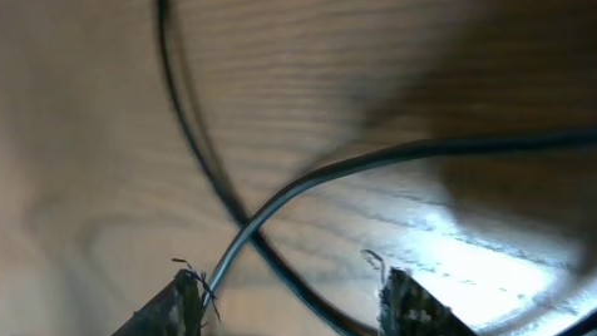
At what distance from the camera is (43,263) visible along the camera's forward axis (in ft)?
1.05

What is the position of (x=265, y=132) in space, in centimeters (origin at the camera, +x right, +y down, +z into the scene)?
(-1.2, -1.3, 14.8)

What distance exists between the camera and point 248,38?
0.464 ft

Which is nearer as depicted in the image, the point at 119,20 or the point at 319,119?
the point at 319,119

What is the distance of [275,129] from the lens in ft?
0.47

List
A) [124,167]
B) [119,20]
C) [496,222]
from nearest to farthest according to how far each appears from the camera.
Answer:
[496,222], [119,20], [124,167]

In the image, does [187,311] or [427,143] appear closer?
[187,311]

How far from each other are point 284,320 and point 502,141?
0.11 m

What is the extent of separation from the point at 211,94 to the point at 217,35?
0.02 m

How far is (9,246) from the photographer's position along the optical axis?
36.2 cm

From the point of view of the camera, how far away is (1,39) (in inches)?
10.39

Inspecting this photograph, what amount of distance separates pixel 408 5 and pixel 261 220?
0.09 metres

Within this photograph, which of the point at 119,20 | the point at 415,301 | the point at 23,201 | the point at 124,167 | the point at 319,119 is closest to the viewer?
the point at 415,301

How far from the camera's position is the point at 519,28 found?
95 millimetres

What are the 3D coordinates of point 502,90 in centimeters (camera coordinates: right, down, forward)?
(5.0, -1.9, 10.1)

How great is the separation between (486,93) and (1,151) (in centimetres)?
35.5

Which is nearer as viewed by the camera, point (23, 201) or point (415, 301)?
point (415, 301)

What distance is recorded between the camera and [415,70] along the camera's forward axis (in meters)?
0.11

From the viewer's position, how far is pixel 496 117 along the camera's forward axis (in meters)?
0.10

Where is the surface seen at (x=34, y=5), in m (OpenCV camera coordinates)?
(-0.153, -0.094, 0.226)

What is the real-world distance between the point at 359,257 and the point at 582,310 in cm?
6.1

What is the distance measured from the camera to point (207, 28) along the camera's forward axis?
0.15 m

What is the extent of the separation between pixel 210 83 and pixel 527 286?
0.12 m
